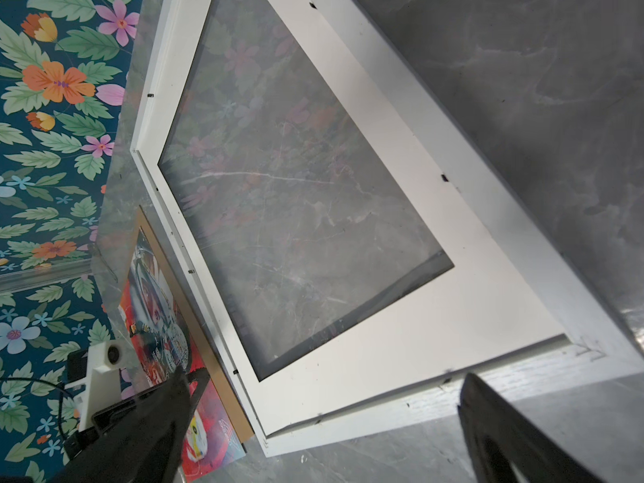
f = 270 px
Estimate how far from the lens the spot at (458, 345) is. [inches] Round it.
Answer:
about 7 in
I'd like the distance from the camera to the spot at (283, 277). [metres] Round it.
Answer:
about 0.28 m
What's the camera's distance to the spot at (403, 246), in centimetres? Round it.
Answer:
about 19 cm
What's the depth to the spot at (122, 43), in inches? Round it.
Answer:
about 17 in
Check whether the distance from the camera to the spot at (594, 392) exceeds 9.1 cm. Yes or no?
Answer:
yes
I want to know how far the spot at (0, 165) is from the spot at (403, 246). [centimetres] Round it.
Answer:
about 72 cm
